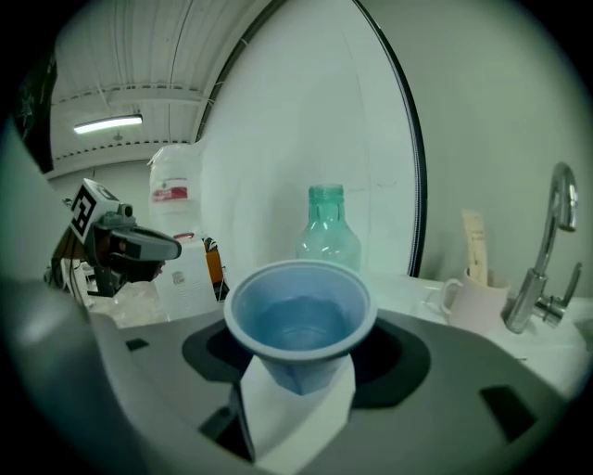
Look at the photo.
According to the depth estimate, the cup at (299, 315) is 11.3 cm from the camera.
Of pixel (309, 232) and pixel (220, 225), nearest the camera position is pixel (309, 232).
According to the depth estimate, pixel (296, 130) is 41.6 cm from the camera.
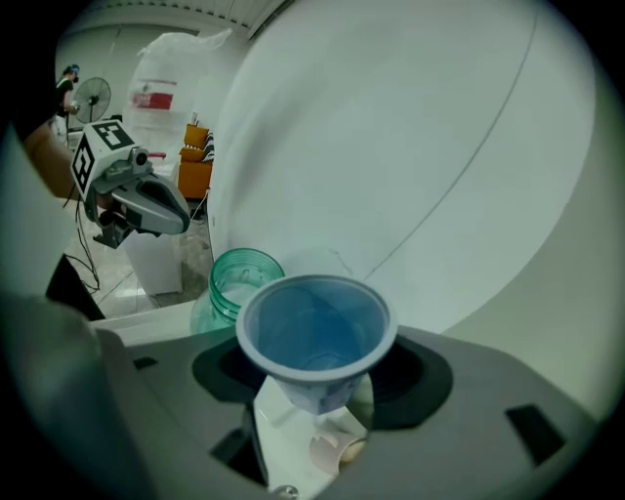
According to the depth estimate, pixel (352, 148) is 16.8 cm from the camera.
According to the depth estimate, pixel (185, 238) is 104.0 cm from the camera.
